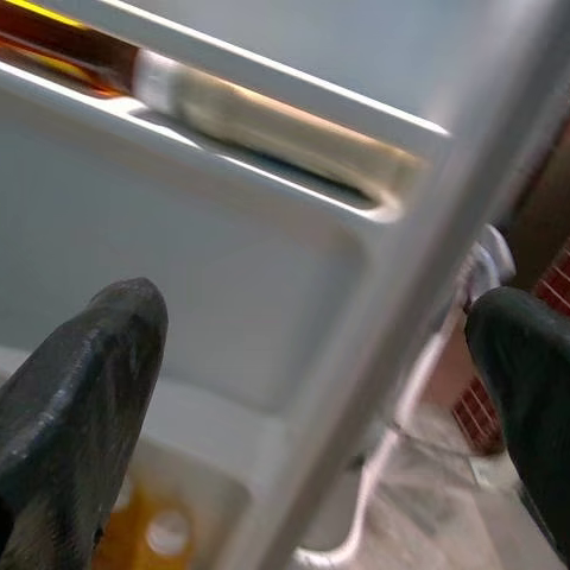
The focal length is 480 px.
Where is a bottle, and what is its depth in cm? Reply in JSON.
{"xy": [222, 109], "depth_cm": 23.9}
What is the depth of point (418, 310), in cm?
24.9
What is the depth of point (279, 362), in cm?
33.8
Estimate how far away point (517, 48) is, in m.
0.186
